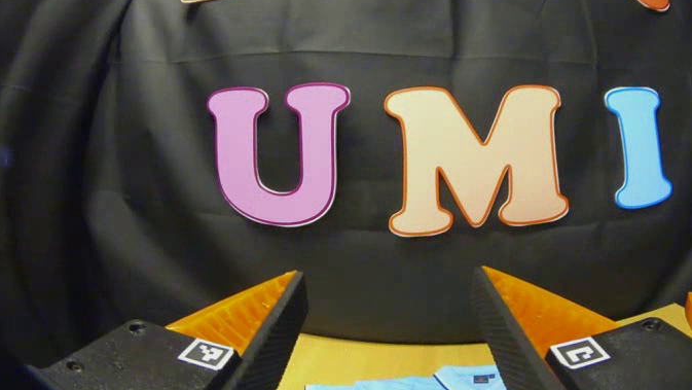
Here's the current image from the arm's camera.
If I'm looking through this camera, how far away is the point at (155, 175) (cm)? 67.1 centimeters
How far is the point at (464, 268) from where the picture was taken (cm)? 56.3 centimeters
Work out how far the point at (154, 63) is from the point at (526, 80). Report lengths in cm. 83.5 centimeters
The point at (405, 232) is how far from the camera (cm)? 57.3 centimeters
